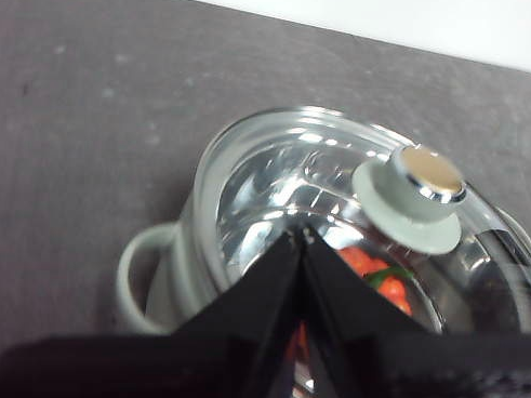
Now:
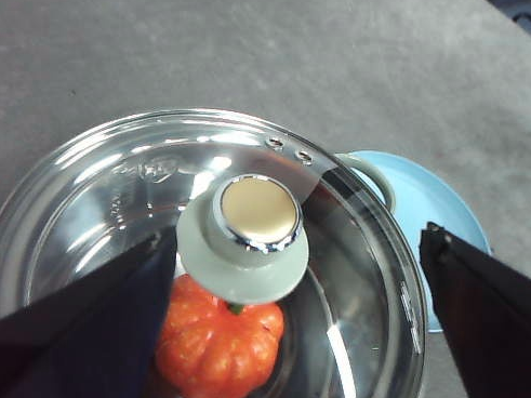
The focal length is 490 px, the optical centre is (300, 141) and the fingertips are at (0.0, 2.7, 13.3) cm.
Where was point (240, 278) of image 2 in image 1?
[402, 225]
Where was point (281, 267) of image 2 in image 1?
[435, 230]
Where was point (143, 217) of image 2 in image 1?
[302, 213]
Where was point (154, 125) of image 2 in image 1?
[325, 126]
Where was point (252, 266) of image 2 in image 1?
[413, 219]
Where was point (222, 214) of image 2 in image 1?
[401, 162]
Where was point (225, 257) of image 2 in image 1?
[394, 206]
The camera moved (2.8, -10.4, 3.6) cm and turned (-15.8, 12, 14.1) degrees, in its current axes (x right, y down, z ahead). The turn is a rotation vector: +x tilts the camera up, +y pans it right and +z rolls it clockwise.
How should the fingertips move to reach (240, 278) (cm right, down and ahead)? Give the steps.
Same point in image 1: (402, 225)
Lens distortion: small
Without the rotation = (402, 225) rotated by (15.8, -12, -14.1) degrees = (299, 75)
Disparity in y = 75 − 278 = -203 px
Pixels from centre = 75 − 141 = -66 px
Depth = (focal length × move down − pixels from centre × move ahead) / disparity = (490 × (-10.4) − (-66) × 3.6) / (-203) = (-5096 − (-237.6)) / (-203) = -4858.4 / (-203) = 23.9 cm
Right of the camera = (x − centre x) × depth / focal length = (240 − 300) × 23.9 / 490 = -2.9 cm
Down from the camera = (y − centre y) × depth / focal length = (278 − 141) × 23.9 / 490 = 6.7 cm
Offset = (right, down, depth) − fingertips = (-2.9, 6.7, 23.9) − (0.0, 2.7, 13.3) = (-2.9, 4.0, 10.6) cm
If I closed now, would that point be between the fingertips? no
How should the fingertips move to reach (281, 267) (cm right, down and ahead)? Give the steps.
Same point in image 1: (435, 230)
Lens distortion: small
Without the rotation = (435, 230) rotated by (15.8, -12, -14.1) degrees = (330, 72)
Disparity in y = 72 − 267 = -195 px
Pixels from centre = 72 − 141 = -69 px
Depth = (focal length × move down − pixels from centre × move ahead) / disparity = (490 × (-10.4) − (-69) × 3.6) / (-195) = (-5096 − (-248.4)) / (-195) = -4847.6 / (-195) = 24.9 cm
Right of the camera = (x − centre x) × depth / focal length = (281 − 300) × 24.9 / 490 = -1.0 cm
Down from the camera = (y − centre y) × depth / focal length = (267 − 141) × 24.9 / 490 = 6.4 cm
Offset = (right, down, depth) − fingertips = (-1.0, 6.4, 24.9) − (0.0, 2.7, 13.3) = (-1.0, 3.7, 11.6) cm
If I closed now, would that point be between the fingertips? no
